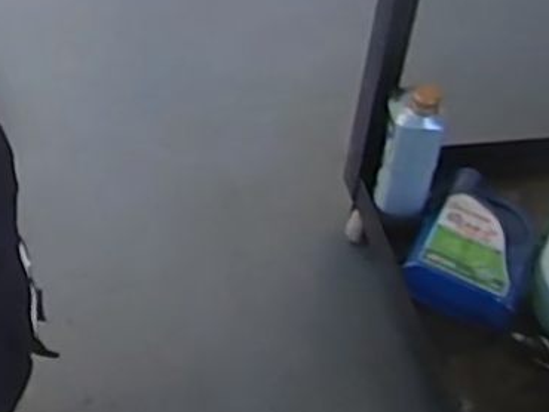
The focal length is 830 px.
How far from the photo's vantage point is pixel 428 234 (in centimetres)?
104.2

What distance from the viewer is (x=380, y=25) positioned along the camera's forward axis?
3.119 ft

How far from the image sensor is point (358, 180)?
1.12 m

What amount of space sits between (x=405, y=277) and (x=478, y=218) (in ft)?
0.43

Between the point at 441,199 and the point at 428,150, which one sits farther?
the point at 441,199

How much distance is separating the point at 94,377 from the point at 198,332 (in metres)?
0.18

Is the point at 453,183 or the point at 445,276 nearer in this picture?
the point at 445,276

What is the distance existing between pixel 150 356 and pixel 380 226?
1.156 feet

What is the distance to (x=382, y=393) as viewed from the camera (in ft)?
3.29

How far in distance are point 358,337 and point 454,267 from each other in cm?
15.9

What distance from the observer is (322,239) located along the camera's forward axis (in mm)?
1232

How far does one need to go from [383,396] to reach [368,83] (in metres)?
0.38

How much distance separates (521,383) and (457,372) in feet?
0.23

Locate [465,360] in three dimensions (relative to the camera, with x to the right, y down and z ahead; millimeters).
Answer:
(214, 173, 970)

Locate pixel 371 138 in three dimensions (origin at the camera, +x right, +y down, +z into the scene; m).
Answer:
(0.123, -0.086, 1.060)

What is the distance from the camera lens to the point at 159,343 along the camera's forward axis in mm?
1186

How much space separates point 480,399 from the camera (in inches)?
36.94

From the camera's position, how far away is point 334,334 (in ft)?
3.65

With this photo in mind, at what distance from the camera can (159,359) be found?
112.2cm

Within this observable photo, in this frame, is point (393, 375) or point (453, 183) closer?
point (393, 375)

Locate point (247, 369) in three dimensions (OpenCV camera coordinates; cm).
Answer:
(-3.7, 21.1, 109.7)
